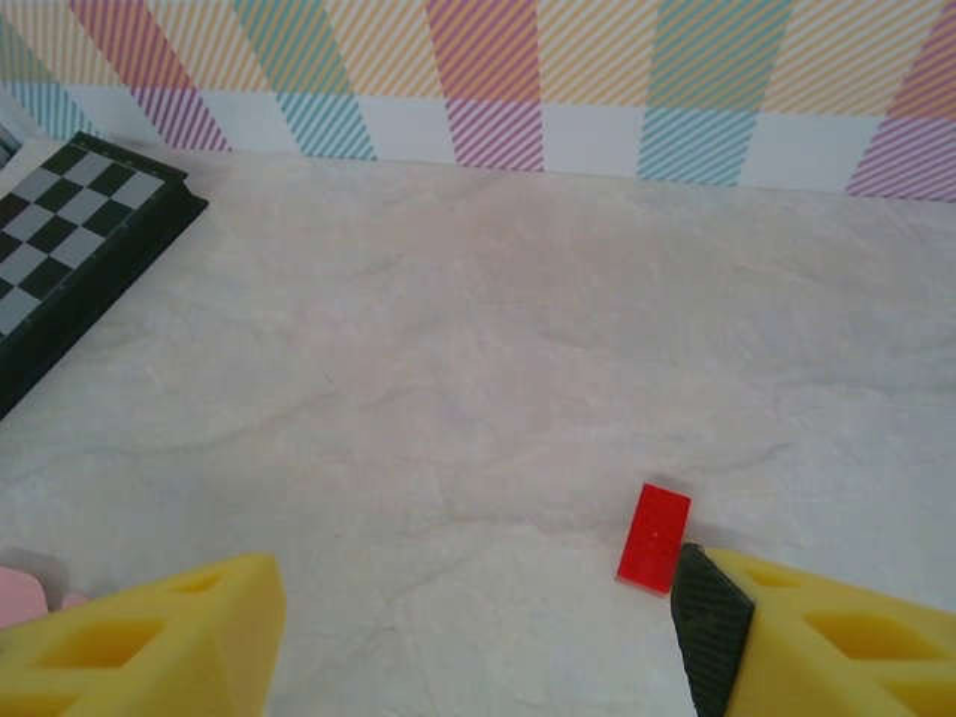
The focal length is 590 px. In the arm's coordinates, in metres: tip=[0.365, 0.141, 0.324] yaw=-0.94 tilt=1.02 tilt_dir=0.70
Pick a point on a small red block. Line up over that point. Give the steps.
Small red block: at (649, 560)
Where the gripper would land: (540, 686)
Offset right in the image ≈ 0.072 m
Offset up in the image ≈ 0.066 m
Image right, in the arm's axes = (cos(yaw), sin(yaw)) = (cos(-0.94), sin(-0.94)) = (0.590, -0.808)
Image up, in the arm's axes = (-sin(yaw), cos(yaw)) = (0.808, 0.590)
Move = offset right × image right + offset up × image up = 0.072 × (0.590, -0.808) + 0.066 × (0.808, 0.590) = (0.096, -0.019) m
New position = tip + move = (0.365, 0.141) + (0.096, -0.019) = (0.461, 0.122) m
Length of the move = √(0.096² + (-0.019)²) = 0.098 m
Lined up to begin with (within 0.02 m)? 0.098 ≥ 0.02, so no
